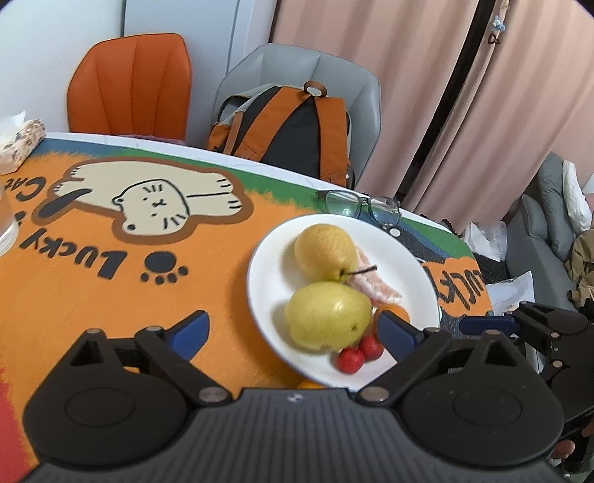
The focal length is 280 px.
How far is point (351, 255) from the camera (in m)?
0.255
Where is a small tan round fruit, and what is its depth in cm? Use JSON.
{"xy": [325, 249], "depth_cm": 25.1}
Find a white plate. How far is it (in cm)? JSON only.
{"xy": [275, 277], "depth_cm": 27.6}
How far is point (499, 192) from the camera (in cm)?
144.4
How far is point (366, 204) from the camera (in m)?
0.428
